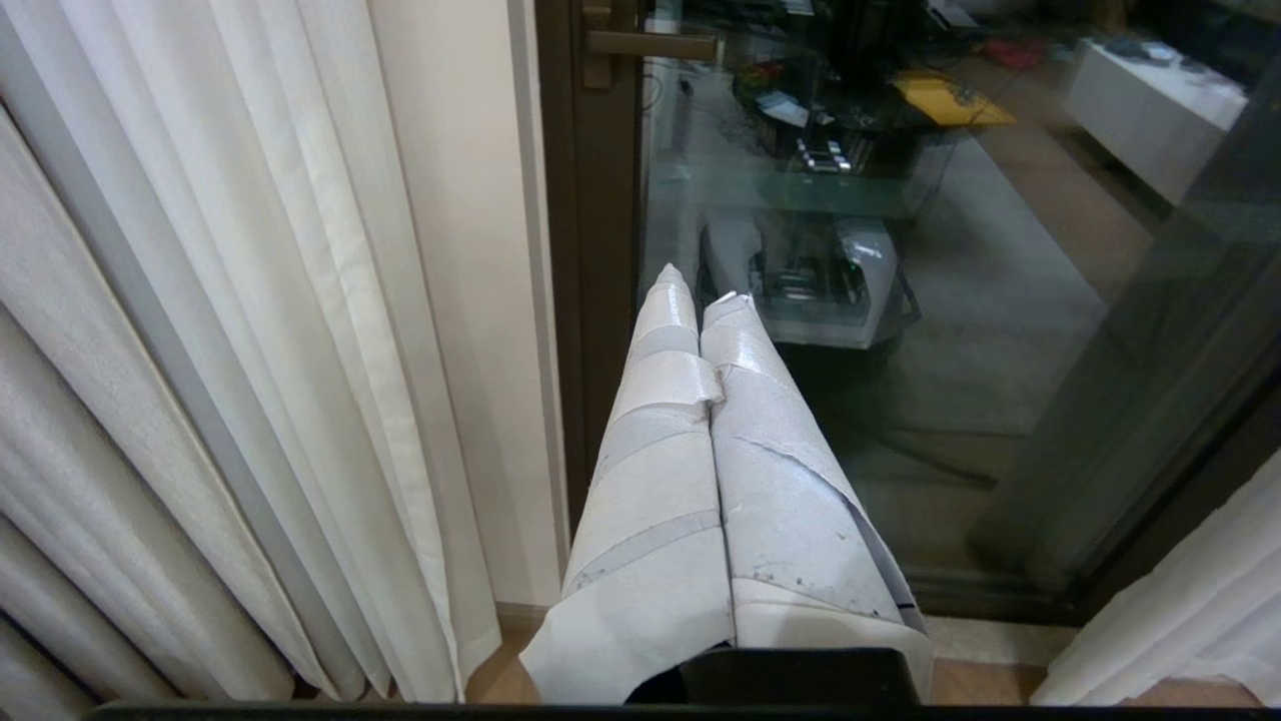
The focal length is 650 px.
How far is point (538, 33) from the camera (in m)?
0.609
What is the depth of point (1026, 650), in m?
1.196
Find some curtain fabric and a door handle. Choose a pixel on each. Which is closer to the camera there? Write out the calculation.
Curtain fabric: at (1185, 624), depth ~ 88.5 cm
Door handle: at (606, 43), depth ~ 57.3 cm
Compare the depths: 57.3 < 88.5
Answer: door handle
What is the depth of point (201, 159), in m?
0.446
